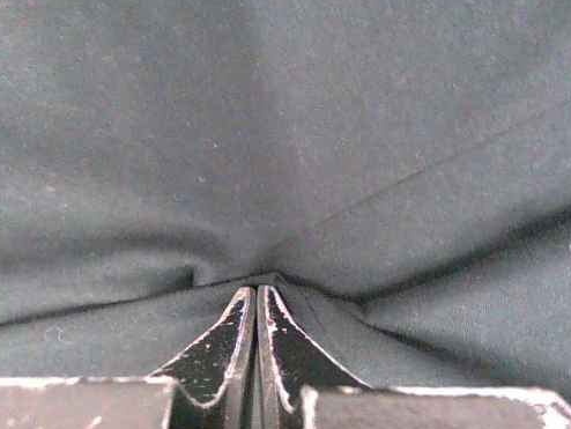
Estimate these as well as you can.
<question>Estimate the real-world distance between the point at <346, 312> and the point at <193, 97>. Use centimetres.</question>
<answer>roughly 8.3 centimetres</answer>
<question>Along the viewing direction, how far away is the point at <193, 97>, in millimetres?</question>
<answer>Estimated at 129 millimetres.</answer>
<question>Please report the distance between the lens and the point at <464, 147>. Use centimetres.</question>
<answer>The point at <464, 147> sits about 13.3 centimetres away.</answer>
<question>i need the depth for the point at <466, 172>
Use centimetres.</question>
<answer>Roughly 13.5 centimetres.</answer>
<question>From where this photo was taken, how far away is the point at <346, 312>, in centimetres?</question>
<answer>That's 15.1 centimetres.</answer>
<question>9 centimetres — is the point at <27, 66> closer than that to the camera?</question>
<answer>no</answer>
